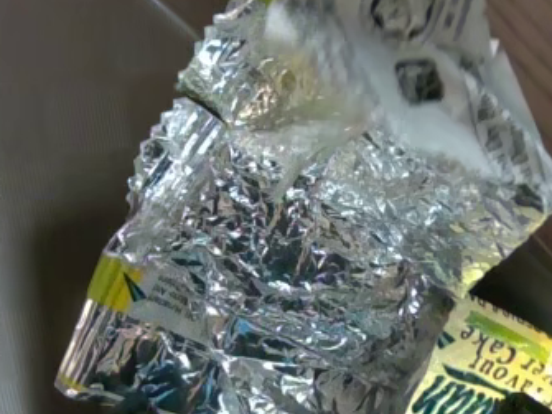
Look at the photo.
**Work out how far the spot at (x=187, y=263) is from the camera's viewpoint. Answer in inches. Roughly is fine.**
3 inches

**the depth at the spot at (x=160, y=28) in inches? Roughly is fine.**
4 inches

**Estimate, in the real 3D scene, the distance from the spot at (x=481, y=169) to the spot at (x=88, y=122). Answer in inches. Roughly is fine.**
3 inches

**What's the depth of the spot at (x=88, y=122) in this frame in inches? Roughly is fine.**
4 inches

**Less than 7 inches between the lens and the spot at (x=224, y=188)?**
yes

**What is the depth value of the spot at (x=481, y=169) in inches? Roughly is fine.**
3 inches

